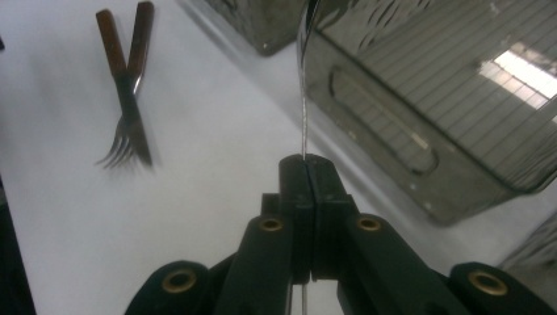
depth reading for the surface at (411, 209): 8 inches.
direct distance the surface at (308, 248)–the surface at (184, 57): 10 inches.
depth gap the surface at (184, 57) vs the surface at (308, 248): 8 inches.
